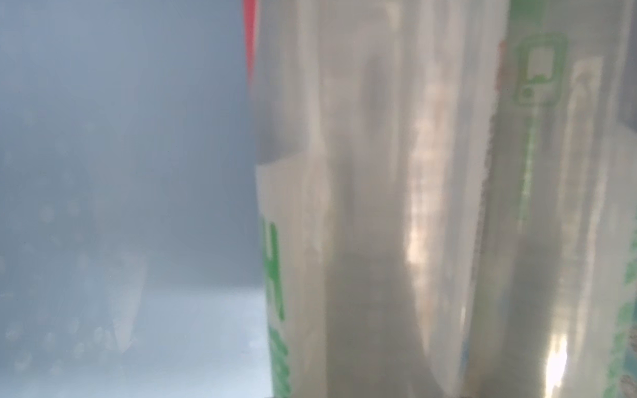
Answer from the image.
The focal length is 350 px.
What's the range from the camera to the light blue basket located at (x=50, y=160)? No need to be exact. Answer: 13 centimeters
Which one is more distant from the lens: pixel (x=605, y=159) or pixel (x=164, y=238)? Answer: Pixel (x=164, y=238)
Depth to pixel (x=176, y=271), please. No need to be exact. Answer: 13 centimeters
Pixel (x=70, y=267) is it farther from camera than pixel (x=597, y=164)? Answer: Yes
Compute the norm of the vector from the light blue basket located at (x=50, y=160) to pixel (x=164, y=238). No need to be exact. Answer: 4 centimeters
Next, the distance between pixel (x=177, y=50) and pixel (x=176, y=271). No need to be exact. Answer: 7 centimeters
